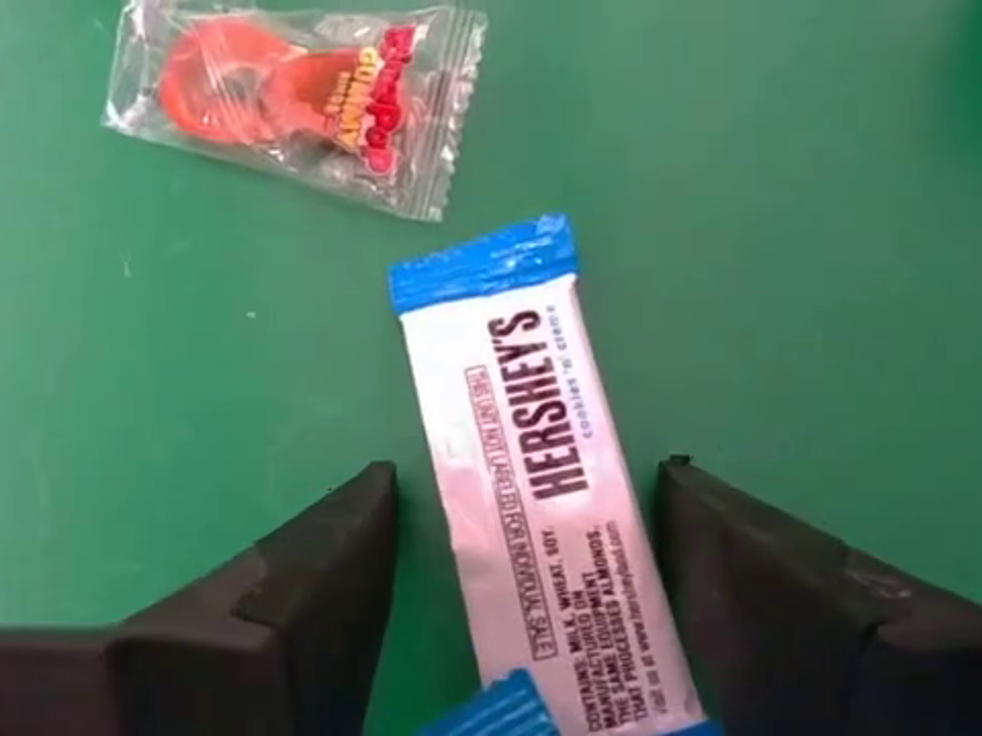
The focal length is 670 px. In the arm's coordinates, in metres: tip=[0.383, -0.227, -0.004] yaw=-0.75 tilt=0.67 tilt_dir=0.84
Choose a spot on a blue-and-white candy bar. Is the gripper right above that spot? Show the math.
Blue-and-white candy bar: at (545, 481)
Going straight down, the gripper lands at: (529, 490)
Offset right in the image ≈ 0.001 m
Offset up in the image ≈ 0.000 m
Image right, in the arm's axes = (cos(yaw), sin(yaw)) = (cos(-0.75), sin(-0.75)) = (0.732, -0.682)
Image up, in the arm's axes = (-sin(yaw), cos(yaw)) = (0.682, 0.732)
Move = offset right × image right + offset up × image up = 0.001 × (0.732, -0.682) + 0.000 × (0.682, 0.732) = (0.001, -0.001) m
New position = tip + move = (0.383, -0.227) + (0.001, -0.001) = (0.384, -0.228) m
Distance to move = √(0.001² + (-0.001)²) = 0.001 m
Lined up (within 0.02 m)? 0.001 < 0.02, so yes
